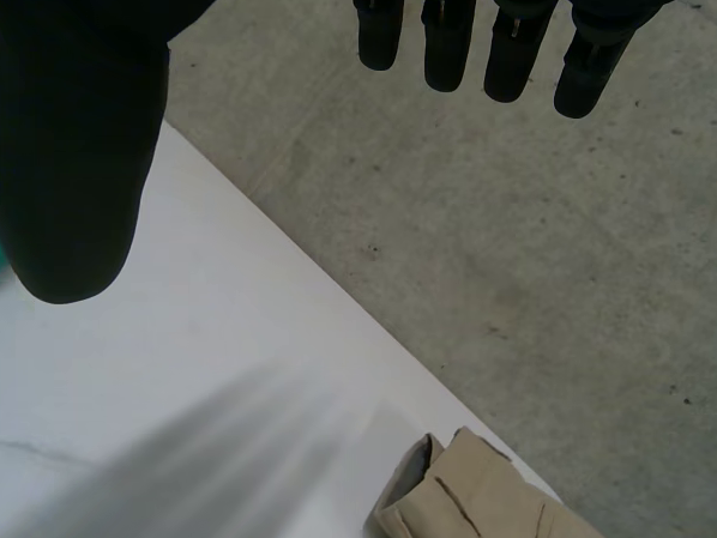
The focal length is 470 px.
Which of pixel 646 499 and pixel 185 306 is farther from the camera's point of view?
pixel 646 499

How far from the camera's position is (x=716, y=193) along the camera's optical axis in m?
0.57

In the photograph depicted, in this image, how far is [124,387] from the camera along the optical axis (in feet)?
0.94

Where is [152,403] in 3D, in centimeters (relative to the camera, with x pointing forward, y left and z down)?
(29.3, 12.8, 8.3)

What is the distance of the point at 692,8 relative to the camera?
0.55 m

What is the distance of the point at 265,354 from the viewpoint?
1.379ft

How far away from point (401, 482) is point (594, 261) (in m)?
0.40

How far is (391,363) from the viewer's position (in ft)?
2.00

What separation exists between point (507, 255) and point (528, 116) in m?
0.19

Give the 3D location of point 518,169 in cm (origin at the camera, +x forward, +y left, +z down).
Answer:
(62.9, -21.4, -13.3)

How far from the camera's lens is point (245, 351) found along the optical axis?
15.87 inches

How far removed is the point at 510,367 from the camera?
66.0 cm

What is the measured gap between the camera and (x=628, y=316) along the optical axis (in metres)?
0.61

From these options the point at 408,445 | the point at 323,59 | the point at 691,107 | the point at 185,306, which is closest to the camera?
the point at 185,306

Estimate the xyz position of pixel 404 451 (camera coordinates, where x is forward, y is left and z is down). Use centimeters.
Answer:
(45.4, -4.4, 17.4)

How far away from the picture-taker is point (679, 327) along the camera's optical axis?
0.59 metres

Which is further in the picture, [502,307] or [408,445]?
[502,307]

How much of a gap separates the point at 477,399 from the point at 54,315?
550 millimetres

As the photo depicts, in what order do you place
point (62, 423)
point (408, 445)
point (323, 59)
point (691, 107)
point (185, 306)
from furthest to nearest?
point (323, 59)
point (691, 107)
point (408, 445)
point (185, 306)
point (62, 423)

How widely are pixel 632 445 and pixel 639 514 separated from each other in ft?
0.32

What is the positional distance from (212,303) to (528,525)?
1.070 ft

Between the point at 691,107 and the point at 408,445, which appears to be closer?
the point at 408,445

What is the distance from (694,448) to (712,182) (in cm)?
33.7
